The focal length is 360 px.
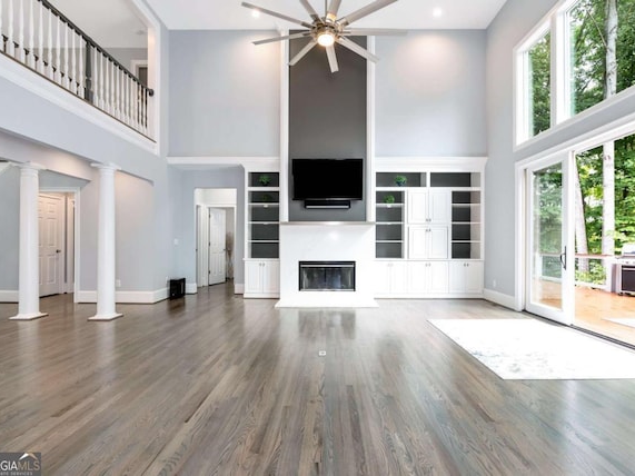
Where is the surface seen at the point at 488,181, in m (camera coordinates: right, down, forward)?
(3.44, -1.13, 7.11)

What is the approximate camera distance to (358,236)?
22.3ft

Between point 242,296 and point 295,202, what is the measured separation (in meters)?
2.29

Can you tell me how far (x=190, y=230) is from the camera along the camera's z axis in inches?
324

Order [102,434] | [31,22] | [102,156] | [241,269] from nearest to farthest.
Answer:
[102,434], [31,22], [102,156], [241,269]

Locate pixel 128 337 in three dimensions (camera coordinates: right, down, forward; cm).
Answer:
(-229, 121, 439)

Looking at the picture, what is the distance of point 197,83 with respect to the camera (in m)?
7.55

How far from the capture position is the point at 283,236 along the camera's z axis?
22.6 feet

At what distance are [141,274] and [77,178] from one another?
207 cm

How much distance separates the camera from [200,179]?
828cm

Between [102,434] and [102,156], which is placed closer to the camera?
[102,434]

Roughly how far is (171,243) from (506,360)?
668 centimetres

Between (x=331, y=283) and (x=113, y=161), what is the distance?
4178mm

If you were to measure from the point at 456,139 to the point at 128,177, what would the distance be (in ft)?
21.6

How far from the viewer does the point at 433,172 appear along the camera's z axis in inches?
301

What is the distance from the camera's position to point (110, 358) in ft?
11.7

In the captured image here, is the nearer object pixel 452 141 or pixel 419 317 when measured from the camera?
pixel 419 317

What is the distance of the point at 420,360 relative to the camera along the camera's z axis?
3.42 metres

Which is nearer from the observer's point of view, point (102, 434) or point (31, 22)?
point (102, 434)

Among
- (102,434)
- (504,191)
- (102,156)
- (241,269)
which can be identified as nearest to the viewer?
(102,434)

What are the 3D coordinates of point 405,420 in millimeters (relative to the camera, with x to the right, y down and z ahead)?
(557, 1159, 2255)

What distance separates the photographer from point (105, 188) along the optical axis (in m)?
5.63

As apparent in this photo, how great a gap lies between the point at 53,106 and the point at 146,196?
105 inches
